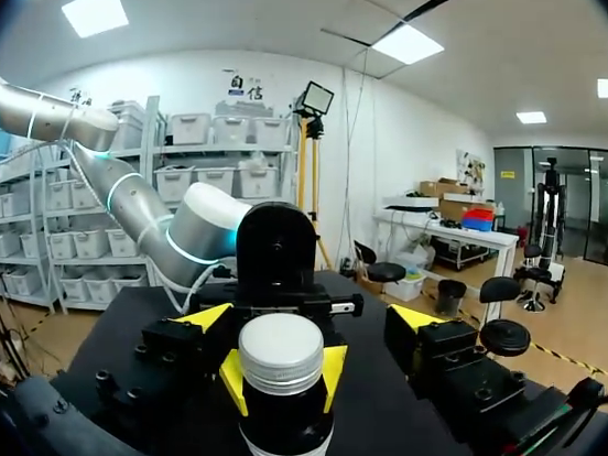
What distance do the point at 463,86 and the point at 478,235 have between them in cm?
226.4

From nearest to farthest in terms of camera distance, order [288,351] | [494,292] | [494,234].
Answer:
[288,351], [494,292], [494,234]

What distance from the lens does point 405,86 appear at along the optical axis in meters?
2.540

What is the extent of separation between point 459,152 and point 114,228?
4.765m

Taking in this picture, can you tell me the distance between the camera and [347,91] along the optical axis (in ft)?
7.699

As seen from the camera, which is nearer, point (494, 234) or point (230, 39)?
point (494, 234)

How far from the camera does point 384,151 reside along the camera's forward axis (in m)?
2.644

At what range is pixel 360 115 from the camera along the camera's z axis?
245.5 cm

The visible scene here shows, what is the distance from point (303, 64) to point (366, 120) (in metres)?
0.995

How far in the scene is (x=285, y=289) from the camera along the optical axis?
19.0cm

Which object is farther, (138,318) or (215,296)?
(138,318)

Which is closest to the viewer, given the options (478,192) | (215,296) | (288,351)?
(288,351)

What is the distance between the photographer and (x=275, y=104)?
2100 millimetres

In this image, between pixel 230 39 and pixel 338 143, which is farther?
pixel 338 143

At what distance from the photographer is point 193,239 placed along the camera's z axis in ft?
0.975

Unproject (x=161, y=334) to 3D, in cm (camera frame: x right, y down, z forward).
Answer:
(-6.3, 4.7, 8.0)

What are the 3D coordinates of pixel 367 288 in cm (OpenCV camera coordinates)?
(62.4, 59.6, 219.0)

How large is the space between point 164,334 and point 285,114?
7.849 ft

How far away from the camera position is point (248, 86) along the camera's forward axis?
6.451 ft

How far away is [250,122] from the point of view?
1.648m

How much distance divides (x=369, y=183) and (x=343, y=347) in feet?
8.789

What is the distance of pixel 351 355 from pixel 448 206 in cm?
292.1

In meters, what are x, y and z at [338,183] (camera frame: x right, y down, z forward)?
(0.376, -0.486, 2.479)
